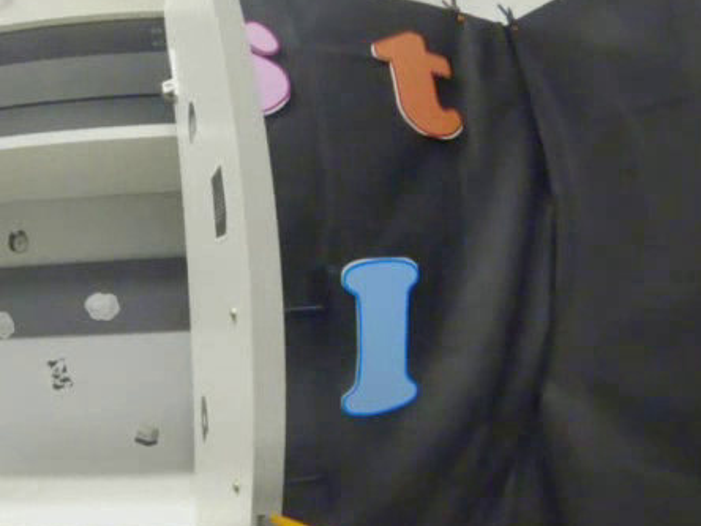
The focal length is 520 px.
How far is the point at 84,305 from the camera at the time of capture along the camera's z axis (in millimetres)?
662

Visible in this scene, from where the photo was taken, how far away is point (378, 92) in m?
0.998

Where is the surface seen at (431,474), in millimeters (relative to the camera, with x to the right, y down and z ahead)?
(209, 476, 988)

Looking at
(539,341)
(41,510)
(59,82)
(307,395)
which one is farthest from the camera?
(539,341)

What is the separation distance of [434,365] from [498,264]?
276 mm

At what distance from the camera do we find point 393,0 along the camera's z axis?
1086 millimetres

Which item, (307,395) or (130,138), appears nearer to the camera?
(130,138)

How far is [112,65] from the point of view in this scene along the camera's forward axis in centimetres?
59.8

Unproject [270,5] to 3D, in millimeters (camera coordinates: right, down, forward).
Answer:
(-100, -607, 941)

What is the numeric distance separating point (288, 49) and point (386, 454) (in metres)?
0.901

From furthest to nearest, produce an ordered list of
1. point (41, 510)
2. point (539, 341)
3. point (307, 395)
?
point (539, 341) > point (307, 395) > point (41, 510)

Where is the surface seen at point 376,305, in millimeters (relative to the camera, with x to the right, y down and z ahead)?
(50, 86, 943)

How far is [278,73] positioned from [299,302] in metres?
0.487

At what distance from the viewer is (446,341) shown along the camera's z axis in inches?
39.52

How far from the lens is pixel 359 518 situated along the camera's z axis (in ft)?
3.017

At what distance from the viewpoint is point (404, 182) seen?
99.2 centimetres

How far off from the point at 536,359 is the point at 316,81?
0.800 meters

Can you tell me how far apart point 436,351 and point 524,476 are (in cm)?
47.2

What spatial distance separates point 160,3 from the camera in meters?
0.470

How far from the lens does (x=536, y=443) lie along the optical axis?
111.2 centimetres

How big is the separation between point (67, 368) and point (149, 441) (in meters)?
0.183

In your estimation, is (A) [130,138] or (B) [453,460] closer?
(A) [130,138]

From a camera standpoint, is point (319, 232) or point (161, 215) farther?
point (319, 232)
